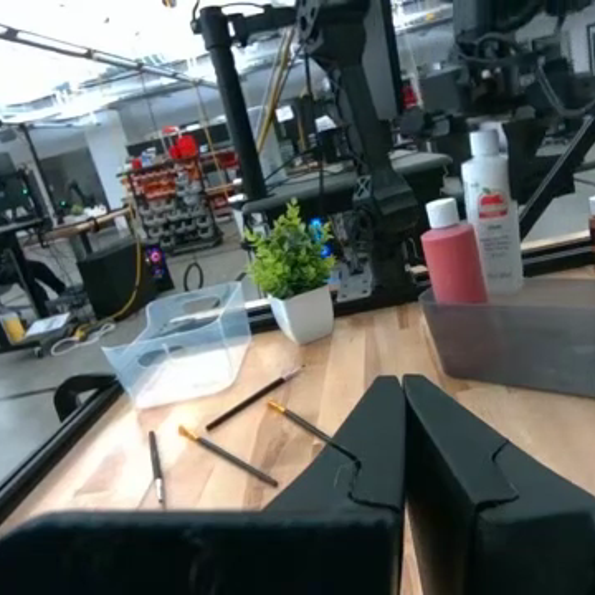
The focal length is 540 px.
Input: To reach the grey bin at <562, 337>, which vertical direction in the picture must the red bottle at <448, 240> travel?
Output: Down.
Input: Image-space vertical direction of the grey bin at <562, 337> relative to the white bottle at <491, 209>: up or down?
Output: Down.
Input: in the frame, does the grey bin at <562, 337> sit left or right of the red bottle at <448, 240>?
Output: Right.
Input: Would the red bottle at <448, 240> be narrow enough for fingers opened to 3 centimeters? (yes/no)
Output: No.
